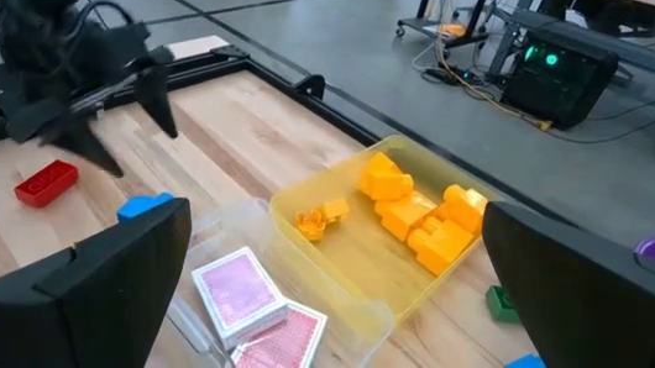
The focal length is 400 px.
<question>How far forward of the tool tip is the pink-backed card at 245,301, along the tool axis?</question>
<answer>~8.2 in.</answer>
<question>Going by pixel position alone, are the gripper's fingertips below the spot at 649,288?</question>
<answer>No.</answer>
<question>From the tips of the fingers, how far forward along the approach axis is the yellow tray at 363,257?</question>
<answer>~12.4 in.</answer>
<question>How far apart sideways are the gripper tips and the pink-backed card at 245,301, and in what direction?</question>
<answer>Left 2.5 in.</answer>
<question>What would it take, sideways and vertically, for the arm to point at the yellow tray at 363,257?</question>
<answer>Right 2.5 in, down 9.5 in.</answer>
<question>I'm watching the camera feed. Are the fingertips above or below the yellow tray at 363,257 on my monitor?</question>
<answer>Above.</answer>
